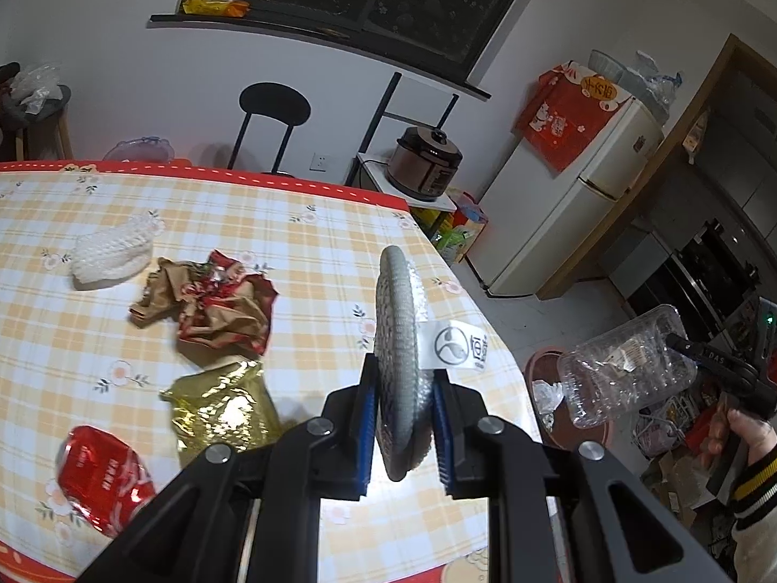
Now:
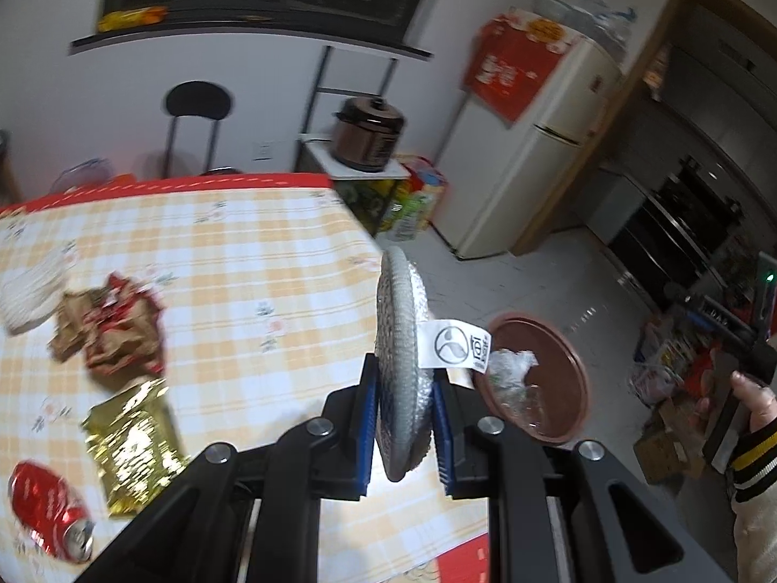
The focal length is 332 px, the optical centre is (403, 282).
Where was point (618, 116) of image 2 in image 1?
[655, 176]
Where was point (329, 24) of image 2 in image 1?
[401, 51]
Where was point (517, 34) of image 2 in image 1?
[572, 87]
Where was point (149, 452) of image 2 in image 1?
[244, 429]
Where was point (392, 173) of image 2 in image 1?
[441, 205]
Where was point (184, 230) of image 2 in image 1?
[279, 226]
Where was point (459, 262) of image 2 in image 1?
[489, 298]
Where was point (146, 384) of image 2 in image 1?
[243, 364]
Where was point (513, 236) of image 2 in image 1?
[541, 280]
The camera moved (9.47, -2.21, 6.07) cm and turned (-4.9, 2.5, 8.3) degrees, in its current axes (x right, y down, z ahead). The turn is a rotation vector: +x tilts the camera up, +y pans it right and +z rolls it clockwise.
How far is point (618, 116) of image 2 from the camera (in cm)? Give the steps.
Same point in image 1: (655, 176)
Lens distortion: too large to triangulate
Depth by eye ≈ 136.2 cm
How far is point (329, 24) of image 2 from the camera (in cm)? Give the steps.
Same point in image 1: (401, 51)
Lens distortion: too large to triangulate
Depth by eye ≈ 105.8 cm
